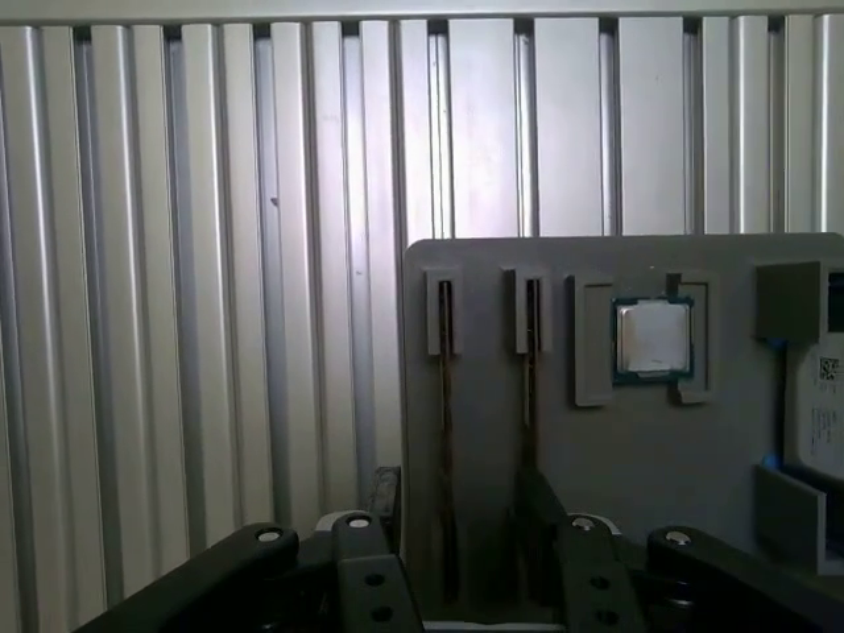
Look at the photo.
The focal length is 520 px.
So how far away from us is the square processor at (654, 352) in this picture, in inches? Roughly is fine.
roughly 9 in

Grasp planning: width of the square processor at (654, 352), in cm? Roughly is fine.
roughly 3 cm

